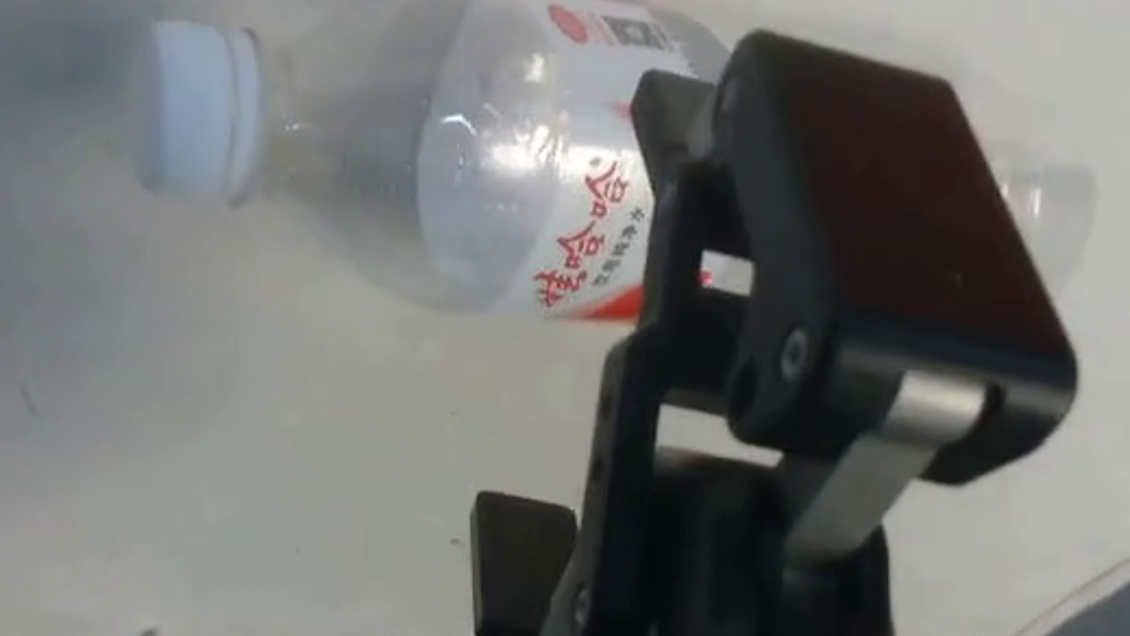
Question: To slide the white cap seen at <199, 77> toward the bottle seen at <445, 125>, which way do I push it, left or right, from the camera's view?
Answer: right

Question: Sweeping the gripper from the image's right edge toward its left edge, which object does it meet first, the white cap seen at <199, 77> or the bottle seen at <445, 125>?
Answer: the bottle

